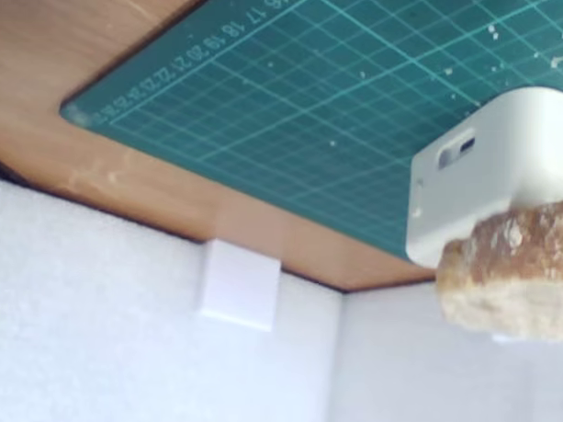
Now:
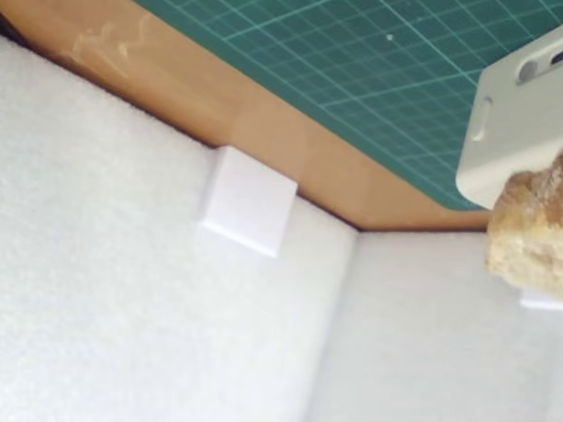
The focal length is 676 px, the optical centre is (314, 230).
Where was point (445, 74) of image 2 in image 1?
[384, 163]
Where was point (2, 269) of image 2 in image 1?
[31, 385]
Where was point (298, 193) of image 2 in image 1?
[283, 269]
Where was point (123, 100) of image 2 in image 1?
[117, 217]
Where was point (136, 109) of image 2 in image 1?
[129, 223]
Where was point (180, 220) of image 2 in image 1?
[181, 312]
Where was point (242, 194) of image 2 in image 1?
[233, 279]
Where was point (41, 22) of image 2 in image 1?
[40, 167]
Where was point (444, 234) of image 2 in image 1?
[419, 285]
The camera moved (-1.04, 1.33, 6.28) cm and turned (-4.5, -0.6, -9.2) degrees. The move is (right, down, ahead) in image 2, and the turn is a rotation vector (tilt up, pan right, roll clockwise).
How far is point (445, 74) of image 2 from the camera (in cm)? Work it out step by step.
Same point in image 1: (384, 163)
Lens distortion: small
Without the rotation = (384, 163) rotated by (4.5, 0.6, 9.2) degrees = (406, 122)
Disparity in y = 122 - 74 = 48 px
Pixels from centre = 122 - 230 = -108 px
Depth = (focal length * move down - pixels from centre * move ahead) / disparity = (676 * 1.33 - (-108) * 6.28) / 48 = (899.08 - (-678.24)) / 48 = 1577.32 / 48 = 32.9 cm
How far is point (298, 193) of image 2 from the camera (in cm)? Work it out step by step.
Same point in image 1: (283, 269)
Lens distortion: small
Without the rotation = (283, 269) rotated by (4.5, 0.6, 9.2) degrees = (289, 211)
Disparity in y = 211 - 193 = 18 px
Pixels from centre = 211 - 230 = -19 px
Depth = (focal length * move down - pixels from centre * move ahead) / disparity = (676 * 1.33 - (-19) * 6.28) / 18 = (899.08 - (-119.32)) / 18 = 1018.4 / 18 = 56.6 cm
